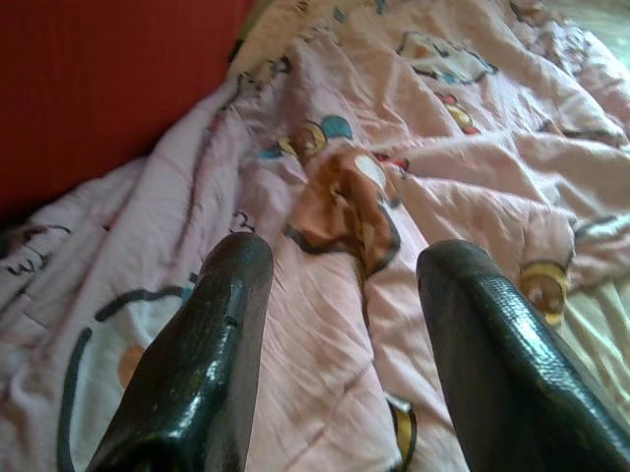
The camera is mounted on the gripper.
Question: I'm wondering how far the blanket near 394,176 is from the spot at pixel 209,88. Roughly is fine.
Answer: 291 mm

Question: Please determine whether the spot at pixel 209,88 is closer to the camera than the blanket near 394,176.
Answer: no

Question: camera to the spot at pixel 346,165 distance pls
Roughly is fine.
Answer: 400 mm

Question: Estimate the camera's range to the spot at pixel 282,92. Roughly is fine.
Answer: 580 mm

